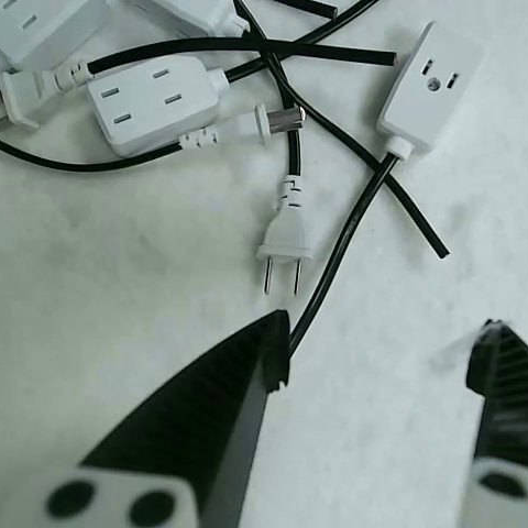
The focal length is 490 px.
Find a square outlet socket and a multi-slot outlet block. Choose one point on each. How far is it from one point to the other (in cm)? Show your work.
Square outlet socket: at (429, 75), depth ≈ 20.7 cm
Multi-slot outlet block: at (154, 101), depth ≈ 20.1 cm
Gap across the image ≈ 11.3 cm
Depth gap = 20.7 - 20.1 = 0.6 cm
Distance = sqrt(gap across the image^2 + depth gap^2) = sqrt(11.3^2 + 0.6^2) = 11.3 cm
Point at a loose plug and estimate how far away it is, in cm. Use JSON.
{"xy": [286, 235], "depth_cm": 21.4}
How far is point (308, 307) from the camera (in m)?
0.208
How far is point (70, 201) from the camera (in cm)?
21.5
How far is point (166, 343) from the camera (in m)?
0.210
